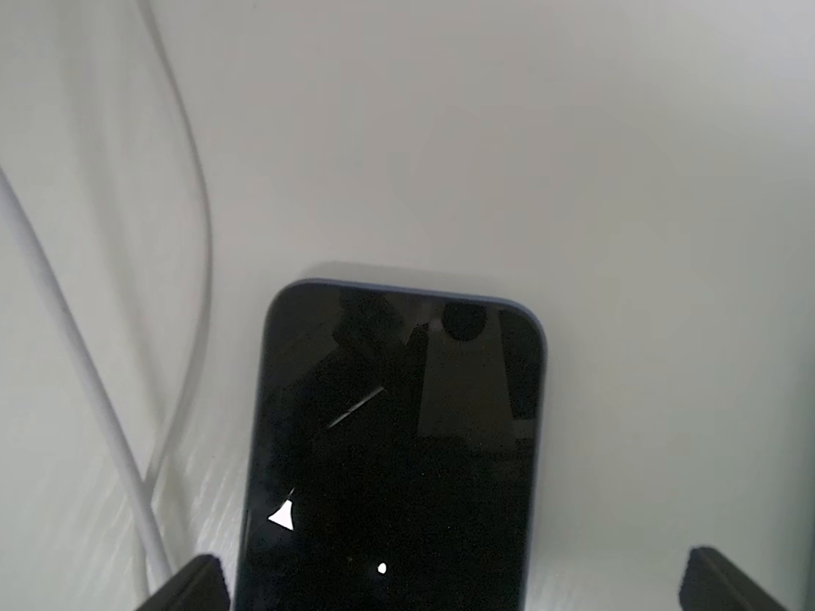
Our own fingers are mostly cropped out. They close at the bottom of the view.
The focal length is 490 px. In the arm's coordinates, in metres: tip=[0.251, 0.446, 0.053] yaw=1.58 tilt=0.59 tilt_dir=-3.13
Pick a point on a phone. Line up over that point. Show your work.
Phone: pixel (400, 479)
Going straight down, the gripper lands at: (453, 531)
Error right in the image ≈ -0.014 m
Error up in the image ≈ 0.011 m
Image right, in the arm's axes = (cos(yaw), sin(yaw)) = (cos(1.58), sin(1.58)) = (-0.009, 1.000)
Image up, in the arm's axes = (-sin(yaw), cos(yaw)) = (-1.000, -0.009)
Move = error right × image right + error up × image up = -0.014 × (-0.009, 1.000) + 0.011 × (-1.000, -0.009) = (-0.011, -0.014) m
Goal = tip + move = (0.251, 0.446) + (-0.011, -0.014) = (0.240, 0.432) m
Distance to move = √((-0.011)² + (-0.014)²) = 0.018 m
Lined up to begin with (within 0.02 m)? 0.018 < 0.02, so yes
